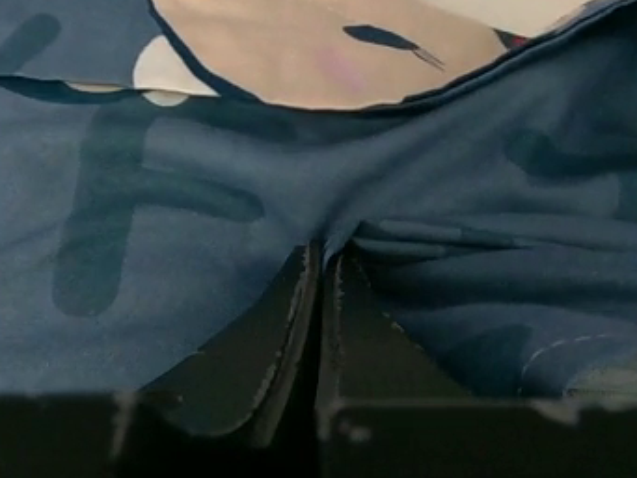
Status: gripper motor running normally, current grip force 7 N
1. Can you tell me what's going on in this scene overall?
A dark gripper reaches in from the bottom and its tips meet at a bunched-up part of some blue fabric. The fabric has darker rounded shapes printed on it, and folds spread out from where the jaws touch it. Along the top there is a beige area with a dark, leaf-like mark and a faint pink patch.
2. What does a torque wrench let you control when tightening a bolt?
How much torque is applied
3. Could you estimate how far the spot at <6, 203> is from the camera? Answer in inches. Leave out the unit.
6.8
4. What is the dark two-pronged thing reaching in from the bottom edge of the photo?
The gripper's jaws
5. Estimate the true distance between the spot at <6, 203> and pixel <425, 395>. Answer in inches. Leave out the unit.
5.0
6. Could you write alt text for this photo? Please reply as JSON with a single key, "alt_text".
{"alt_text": "Close-up of dark gripper jaws against wrinkled blue fabric with darker printed shapes, with a beige printed area at the top."}
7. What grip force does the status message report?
7 N
